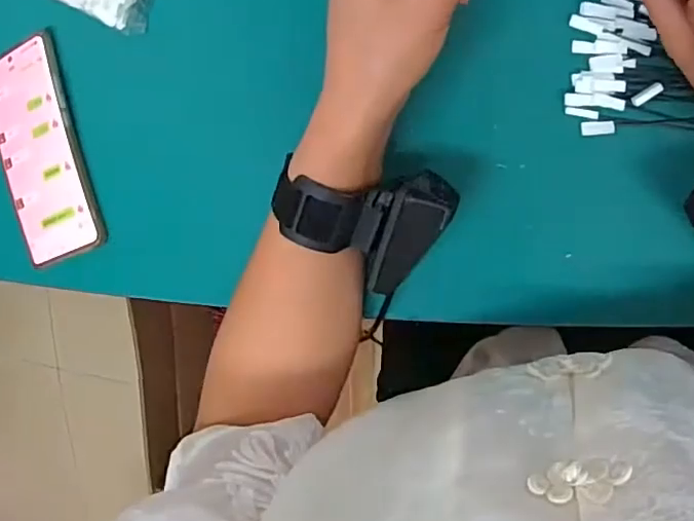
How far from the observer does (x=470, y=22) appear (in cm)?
34.3

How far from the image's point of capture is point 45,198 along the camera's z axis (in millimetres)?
426

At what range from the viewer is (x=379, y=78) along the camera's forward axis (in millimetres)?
281

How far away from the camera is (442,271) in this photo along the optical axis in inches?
15.22

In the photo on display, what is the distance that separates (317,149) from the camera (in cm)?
30.5

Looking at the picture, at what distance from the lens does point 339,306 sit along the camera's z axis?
1.153 feet

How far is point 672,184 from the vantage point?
33.2 centimetres
